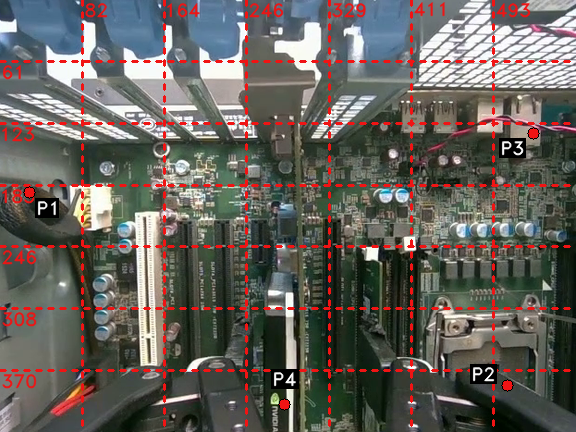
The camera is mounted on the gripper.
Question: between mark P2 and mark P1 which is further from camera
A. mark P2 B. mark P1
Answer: B

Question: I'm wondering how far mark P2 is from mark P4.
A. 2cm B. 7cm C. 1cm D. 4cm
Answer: B

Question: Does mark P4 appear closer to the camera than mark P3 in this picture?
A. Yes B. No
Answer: A

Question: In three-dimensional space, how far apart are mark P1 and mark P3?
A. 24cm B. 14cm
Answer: A

